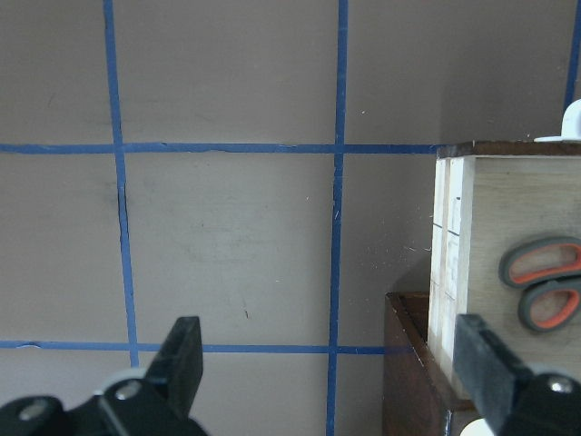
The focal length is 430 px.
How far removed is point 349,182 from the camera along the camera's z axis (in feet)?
1.516

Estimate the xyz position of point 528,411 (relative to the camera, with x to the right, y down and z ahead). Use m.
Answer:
(0.047, 0.039, 0.085)

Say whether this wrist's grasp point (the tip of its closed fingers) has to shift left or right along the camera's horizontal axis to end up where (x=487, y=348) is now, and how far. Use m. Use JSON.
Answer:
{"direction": "right", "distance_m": 0.041}

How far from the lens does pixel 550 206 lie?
1.136 feet

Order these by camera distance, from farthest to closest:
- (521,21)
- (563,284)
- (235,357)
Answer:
1. (235,357)
2. (521,21)
3. (563,284)

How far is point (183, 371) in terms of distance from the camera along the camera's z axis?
0.404 feet

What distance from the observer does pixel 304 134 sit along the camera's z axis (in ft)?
1.486

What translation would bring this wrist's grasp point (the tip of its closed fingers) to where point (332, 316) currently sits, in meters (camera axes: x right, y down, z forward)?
(0.029, 0.077, 0.334)

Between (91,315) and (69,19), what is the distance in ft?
1.065

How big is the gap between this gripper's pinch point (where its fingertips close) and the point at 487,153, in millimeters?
179

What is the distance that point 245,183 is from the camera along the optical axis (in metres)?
0.464

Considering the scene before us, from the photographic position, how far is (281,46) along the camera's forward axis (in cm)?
43.5

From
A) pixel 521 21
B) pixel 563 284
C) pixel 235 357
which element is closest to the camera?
pixel 563 284

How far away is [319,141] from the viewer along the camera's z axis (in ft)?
1.489

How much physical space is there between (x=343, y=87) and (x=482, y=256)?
0.218 metres

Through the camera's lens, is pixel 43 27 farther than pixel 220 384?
No

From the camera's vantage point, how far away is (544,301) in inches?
13.95

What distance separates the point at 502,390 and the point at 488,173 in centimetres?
27.0

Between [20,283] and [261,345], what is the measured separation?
0.949 ft

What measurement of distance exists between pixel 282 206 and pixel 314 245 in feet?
0.186

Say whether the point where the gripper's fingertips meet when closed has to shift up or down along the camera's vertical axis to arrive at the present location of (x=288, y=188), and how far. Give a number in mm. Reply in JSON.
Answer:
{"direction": "up", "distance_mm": 70}

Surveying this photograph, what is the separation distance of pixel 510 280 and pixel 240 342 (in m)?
0.303

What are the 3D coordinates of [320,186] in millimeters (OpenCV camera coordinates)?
(25, -33, 463)

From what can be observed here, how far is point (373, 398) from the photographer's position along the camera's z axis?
51.3 centimetres

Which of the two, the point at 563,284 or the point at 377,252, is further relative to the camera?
the point at 377,252

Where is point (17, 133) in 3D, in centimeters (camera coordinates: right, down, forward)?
(-30.2, -9.1, 45.6)
